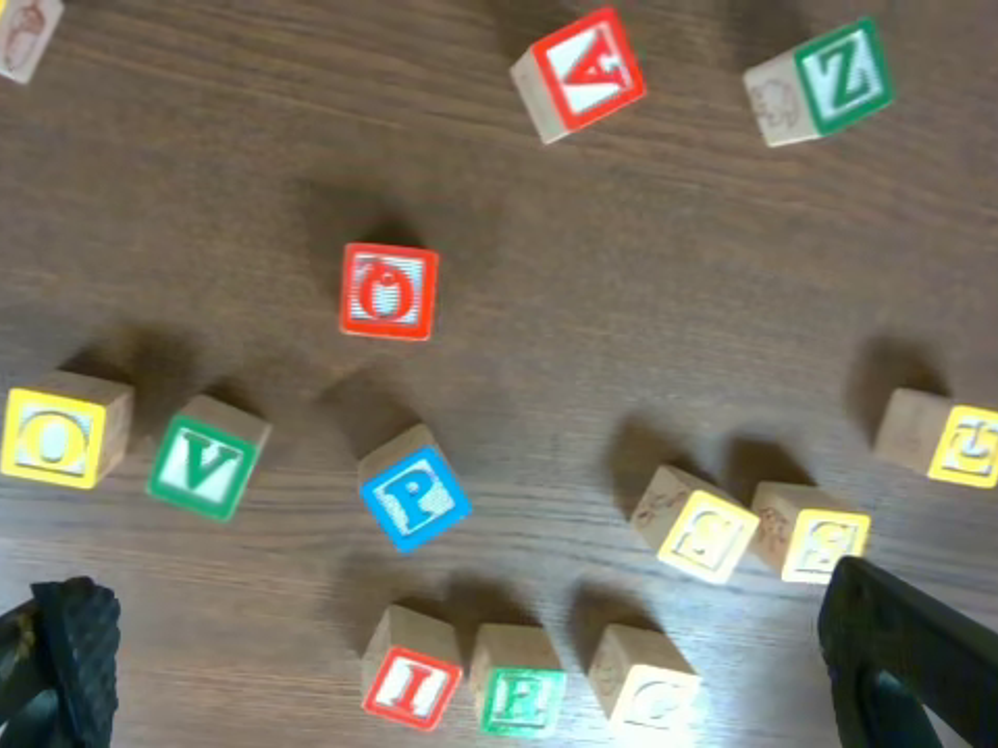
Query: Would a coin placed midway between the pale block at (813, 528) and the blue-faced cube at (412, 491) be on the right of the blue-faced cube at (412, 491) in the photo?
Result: yes
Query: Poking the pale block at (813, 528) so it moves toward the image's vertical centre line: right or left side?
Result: right
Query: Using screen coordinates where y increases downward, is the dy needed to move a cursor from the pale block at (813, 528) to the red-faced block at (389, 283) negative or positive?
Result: negative
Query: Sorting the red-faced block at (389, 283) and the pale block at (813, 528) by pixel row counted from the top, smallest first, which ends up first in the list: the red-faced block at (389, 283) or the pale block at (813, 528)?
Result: the red-faced block
